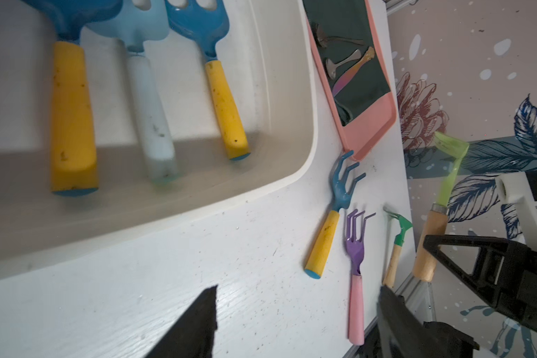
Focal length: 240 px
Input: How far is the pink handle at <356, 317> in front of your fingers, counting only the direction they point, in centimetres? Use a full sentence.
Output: In the gripper's forward direction, the gap from the tips to the pink handle at <356, 317> measures 18.7 centimetres.
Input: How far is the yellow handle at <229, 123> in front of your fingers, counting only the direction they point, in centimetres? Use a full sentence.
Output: In the gripper's forward direction, the gap from the tips to the yellow handle at <229, 123> measures 18.2 centimetres.
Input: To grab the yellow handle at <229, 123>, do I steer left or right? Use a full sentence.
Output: To grasp the yellow handle at <229, 123>, the jaws have to slide left.
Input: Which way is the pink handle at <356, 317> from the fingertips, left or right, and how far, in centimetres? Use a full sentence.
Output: I need to move sideways to line up with the pink handle at <356, 317>, and the move is 10.1 centimetres to the right.
